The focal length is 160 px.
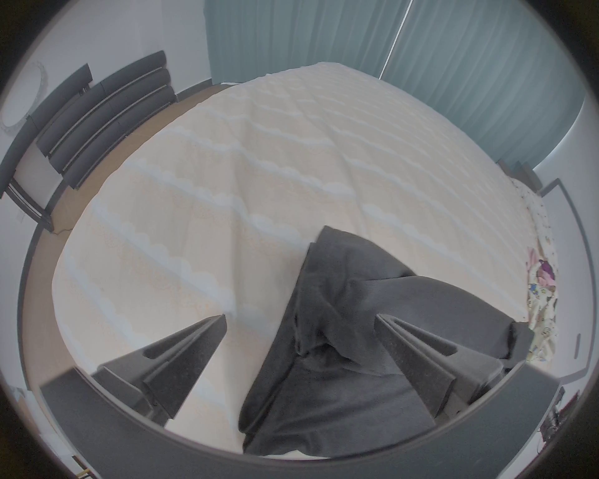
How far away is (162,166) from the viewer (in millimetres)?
155

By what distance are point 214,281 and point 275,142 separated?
185 mm

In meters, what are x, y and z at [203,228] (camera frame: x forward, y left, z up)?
(0.135, 0.086, 0.010)

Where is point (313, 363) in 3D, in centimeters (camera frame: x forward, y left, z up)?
(10.2, -1.1, -9.2)

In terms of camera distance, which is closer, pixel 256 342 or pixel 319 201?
pixel 256 342

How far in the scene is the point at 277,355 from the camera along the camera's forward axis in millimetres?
101

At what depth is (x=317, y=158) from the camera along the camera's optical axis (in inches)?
7.60

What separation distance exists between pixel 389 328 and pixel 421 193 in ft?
0.732

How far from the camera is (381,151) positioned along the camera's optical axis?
231 millimetres

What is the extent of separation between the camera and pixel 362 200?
0.176m

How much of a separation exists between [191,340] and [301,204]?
141 mm

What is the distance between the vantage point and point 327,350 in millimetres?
109

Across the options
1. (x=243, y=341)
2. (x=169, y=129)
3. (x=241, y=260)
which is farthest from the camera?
(x=169, y=129)

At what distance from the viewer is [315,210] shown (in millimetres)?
160

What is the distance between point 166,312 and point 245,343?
7.0 centimetres

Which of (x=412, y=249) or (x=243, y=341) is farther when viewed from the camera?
(x=412, y=249)

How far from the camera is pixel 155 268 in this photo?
0.113m

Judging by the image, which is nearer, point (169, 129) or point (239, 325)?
point (239, 325)

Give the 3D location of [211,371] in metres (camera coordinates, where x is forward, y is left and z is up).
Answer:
(0.090, 0.064, -0.097)

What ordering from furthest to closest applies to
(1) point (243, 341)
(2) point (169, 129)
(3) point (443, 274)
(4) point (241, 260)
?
(2) point (169, 129), (3) point (443, 274), (4) point (241, 260), (1) point (243, 341)

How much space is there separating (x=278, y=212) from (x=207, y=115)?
0.233 metres

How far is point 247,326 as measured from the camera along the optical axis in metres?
0.108

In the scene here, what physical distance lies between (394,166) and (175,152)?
31.8 cm
